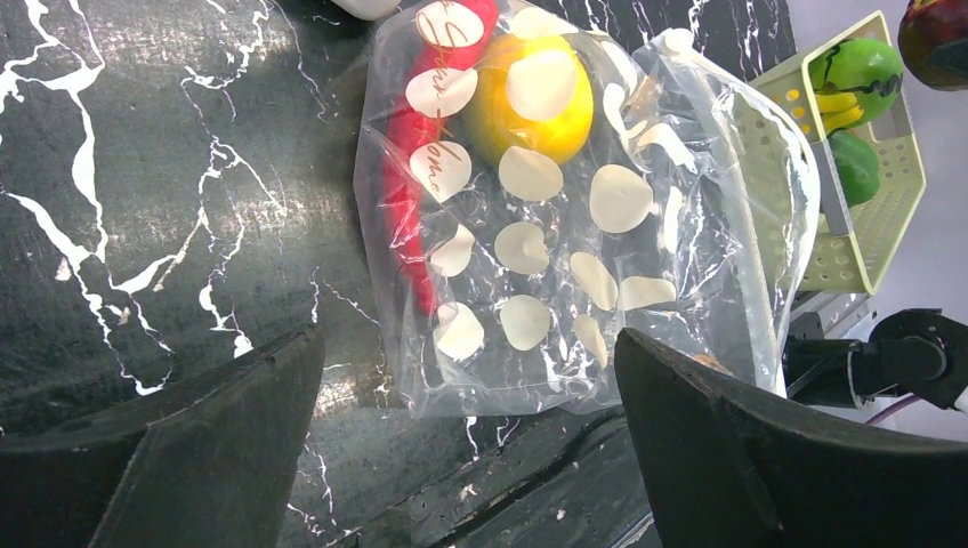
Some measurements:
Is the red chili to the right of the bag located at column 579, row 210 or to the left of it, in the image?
left

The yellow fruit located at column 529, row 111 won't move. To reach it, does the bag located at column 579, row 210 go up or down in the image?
up

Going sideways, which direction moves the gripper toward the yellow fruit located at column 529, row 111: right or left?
right

